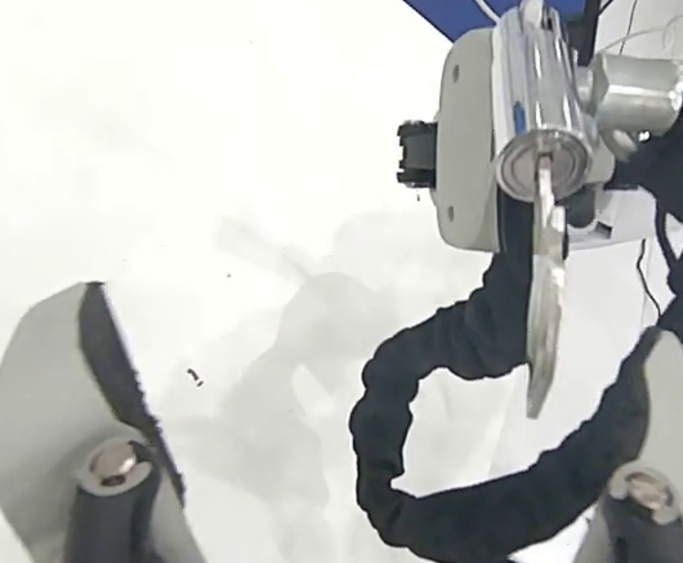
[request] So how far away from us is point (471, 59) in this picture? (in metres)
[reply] Estimated at 0.170 m.
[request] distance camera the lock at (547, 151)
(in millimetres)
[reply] The lock at (547, 151) sits about 117 mm away.
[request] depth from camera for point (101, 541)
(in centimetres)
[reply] 7.4 cm, roughly.
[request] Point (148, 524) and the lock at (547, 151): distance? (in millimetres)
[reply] 93 mm
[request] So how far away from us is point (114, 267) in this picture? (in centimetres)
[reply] About 38.1 cm.
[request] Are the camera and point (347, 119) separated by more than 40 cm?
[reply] Yes
